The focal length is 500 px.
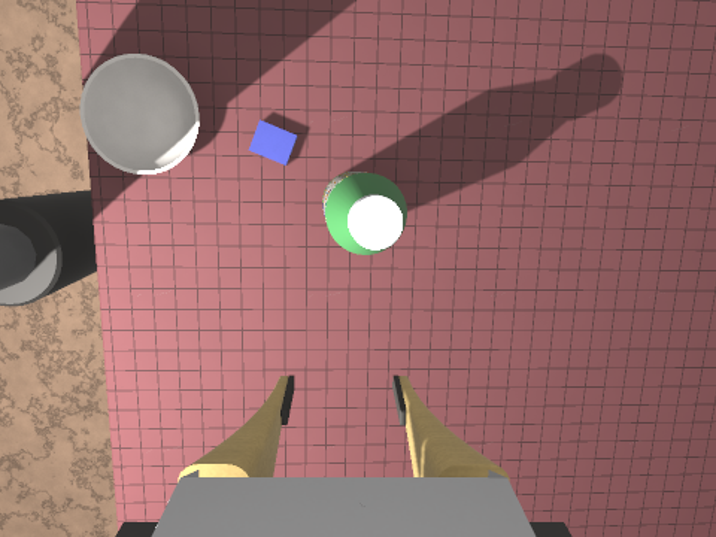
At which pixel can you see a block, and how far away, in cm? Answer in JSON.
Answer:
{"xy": [273, 142], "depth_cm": 41.1}

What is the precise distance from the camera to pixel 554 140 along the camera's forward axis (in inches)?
17.55

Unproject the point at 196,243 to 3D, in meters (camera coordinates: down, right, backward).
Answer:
(-0.022, -0.142, -0.436)

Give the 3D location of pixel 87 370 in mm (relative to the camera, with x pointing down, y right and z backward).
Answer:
(272, -722, -1314)

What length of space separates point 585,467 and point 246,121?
468 mm

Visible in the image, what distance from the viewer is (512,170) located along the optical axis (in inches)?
17.63

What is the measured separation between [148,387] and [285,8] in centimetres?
35.1

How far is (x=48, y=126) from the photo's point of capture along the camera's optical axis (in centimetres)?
118.7

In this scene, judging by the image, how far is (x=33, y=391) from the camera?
1.31 meters

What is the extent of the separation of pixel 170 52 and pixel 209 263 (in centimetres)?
17.6

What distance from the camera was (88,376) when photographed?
1.32 m

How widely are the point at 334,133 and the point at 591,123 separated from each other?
0.23m

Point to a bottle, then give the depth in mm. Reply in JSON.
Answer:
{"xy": [367, 214], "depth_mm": 277}

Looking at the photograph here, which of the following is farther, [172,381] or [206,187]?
[172,381]

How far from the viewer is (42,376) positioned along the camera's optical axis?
1.31 meters

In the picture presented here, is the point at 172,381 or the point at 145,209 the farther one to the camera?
the point at 172,381

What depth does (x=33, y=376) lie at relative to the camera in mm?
1305

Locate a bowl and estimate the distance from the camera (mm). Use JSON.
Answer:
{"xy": [139, 114], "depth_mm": 407}

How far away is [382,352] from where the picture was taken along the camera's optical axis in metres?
0.47
